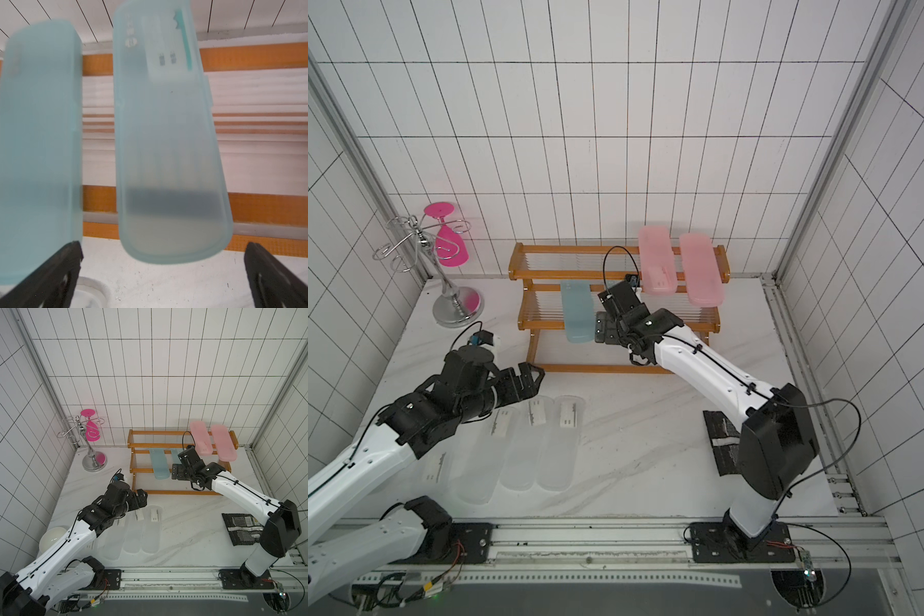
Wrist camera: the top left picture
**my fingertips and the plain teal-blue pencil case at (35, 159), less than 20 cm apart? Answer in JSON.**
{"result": true}

